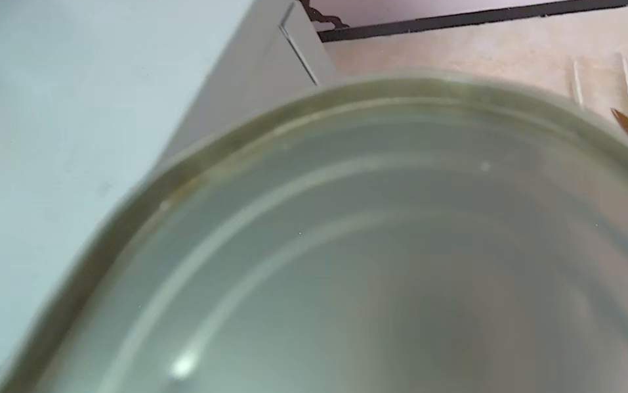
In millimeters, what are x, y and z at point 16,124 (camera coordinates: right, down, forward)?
(-116, -30, 208)

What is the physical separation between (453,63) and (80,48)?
0.448 m

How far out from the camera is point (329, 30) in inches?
26.68

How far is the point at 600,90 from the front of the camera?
1.484 feet

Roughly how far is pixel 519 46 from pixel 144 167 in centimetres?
50.2

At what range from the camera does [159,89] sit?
0.607ft

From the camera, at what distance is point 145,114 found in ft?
0.598

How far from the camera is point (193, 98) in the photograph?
0.581 ft

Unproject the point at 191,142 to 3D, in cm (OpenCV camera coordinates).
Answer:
(-4.4, -2.0, 18.0)

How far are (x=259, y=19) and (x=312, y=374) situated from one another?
0.132 metres

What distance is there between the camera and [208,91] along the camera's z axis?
0.593ft

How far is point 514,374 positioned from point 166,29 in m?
0.182

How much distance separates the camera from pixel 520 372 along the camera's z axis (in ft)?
0.436

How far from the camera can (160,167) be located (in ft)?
0.558

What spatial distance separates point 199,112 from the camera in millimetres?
180

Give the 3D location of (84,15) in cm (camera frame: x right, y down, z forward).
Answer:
(-10.4, -8.1, 22.6)
